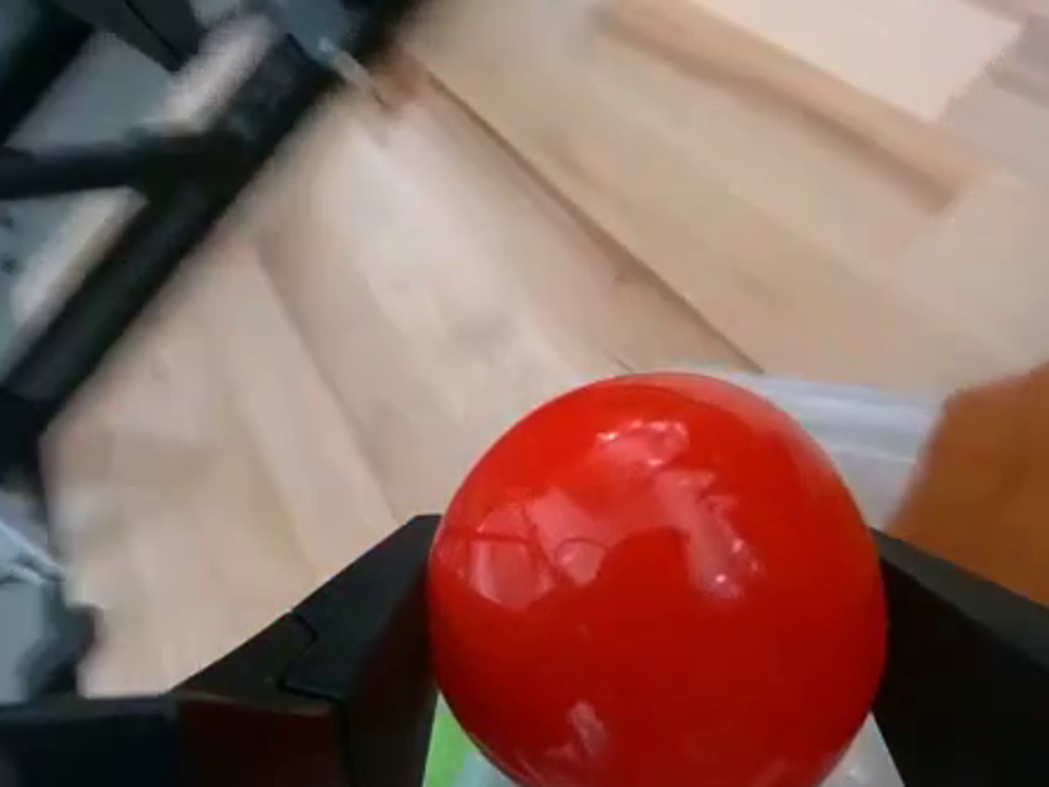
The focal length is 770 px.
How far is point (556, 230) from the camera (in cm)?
31.9
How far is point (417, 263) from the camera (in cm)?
35.8
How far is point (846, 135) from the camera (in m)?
0.263
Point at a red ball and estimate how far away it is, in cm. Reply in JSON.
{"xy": [646, 596], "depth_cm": 7.6}
